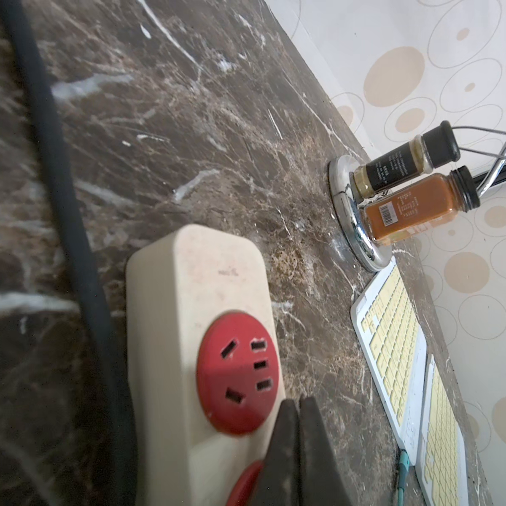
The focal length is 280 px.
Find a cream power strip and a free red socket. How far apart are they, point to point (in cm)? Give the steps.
Cream power strip: at (207, 401), depth ≈ 8.0 cm
Free red socket: at (238, 364), depth ≈ 9.1 cm
Difference in the image plane ≈ 0.9 cm
Depth difference = 9.1 − 8.0 = 1.1 cm
Distance = √(difference in the image plane² + depth difference²) = √(0.9² + 1.1²) = 1.4 cm
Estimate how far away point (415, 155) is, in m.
0.30
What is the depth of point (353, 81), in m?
0.49
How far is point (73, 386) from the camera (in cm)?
8.1
